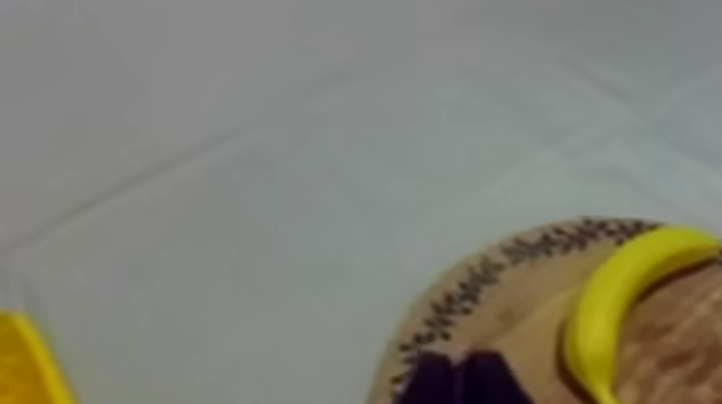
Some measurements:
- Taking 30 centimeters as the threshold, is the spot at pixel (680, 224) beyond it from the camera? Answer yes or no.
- Yes
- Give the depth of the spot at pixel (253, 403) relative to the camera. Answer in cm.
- 48.6 centimeters
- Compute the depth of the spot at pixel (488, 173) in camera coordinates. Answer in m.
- 0.624 meters
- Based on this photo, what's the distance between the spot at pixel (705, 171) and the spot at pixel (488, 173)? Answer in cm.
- 18.7 centimeters
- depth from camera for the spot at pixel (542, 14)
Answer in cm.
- 82.5 centimeters
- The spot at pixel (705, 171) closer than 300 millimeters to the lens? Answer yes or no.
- No
